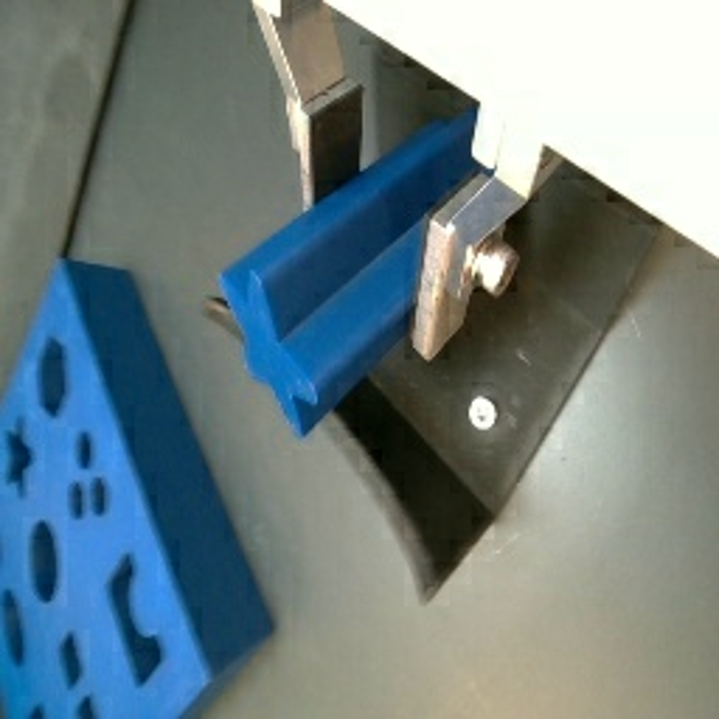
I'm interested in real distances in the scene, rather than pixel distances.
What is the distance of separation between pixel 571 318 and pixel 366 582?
137 millimetres

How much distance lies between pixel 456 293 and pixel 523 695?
147 mm

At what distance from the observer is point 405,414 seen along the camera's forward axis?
8.17 inches

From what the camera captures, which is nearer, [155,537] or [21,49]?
[155,537]

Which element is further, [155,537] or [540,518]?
[155,537]

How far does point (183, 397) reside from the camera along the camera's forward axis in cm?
30.2

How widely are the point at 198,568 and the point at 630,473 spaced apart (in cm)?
21.3

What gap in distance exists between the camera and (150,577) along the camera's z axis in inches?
9.40

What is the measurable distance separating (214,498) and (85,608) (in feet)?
0.315

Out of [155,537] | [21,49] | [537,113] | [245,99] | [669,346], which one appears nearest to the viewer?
[537,113]

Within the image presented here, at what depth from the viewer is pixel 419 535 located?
14.2 centimetres

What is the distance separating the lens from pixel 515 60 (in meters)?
0.070

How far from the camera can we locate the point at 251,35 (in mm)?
271

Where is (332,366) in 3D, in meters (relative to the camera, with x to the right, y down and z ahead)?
(-0.005, 0.001, 0.118)

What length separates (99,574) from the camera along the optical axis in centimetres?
26.5

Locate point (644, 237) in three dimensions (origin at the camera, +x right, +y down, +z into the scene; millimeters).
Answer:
(91, -29, 135)

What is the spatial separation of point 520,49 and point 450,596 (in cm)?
17.9

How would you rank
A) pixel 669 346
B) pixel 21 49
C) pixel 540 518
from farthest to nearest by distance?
pixel 21 49 → pixel 540 518 → pixel 669 346

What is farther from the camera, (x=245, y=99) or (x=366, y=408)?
(x=245, y=99)

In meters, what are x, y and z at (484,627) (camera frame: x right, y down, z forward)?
(0.059, 0.088, 0.194)

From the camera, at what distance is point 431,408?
0.201 metres

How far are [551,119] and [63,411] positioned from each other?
0.318m

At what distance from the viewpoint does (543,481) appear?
0.182m
